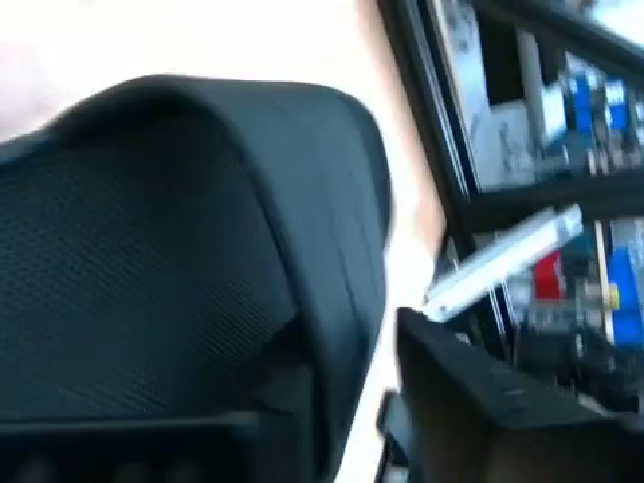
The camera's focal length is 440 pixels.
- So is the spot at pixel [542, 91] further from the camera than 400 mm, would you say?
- yes
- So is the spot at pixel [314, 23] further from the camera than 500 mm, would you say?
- no
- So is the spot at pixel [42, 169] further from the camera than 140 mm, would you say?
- no
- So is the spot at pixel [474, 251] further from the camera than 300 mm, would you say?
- yes
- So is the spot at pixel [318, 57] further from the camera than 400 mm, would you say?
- no
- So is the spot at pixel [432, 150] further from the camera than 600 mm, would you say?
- no
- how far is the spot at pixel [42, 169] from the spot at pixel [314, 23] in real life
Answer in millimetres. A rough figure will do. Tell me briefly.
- About 170 mm.
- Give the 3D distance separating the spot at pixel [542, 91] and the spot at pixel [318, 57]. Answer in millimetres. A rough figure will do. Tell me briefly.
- Roughly 450 mm.
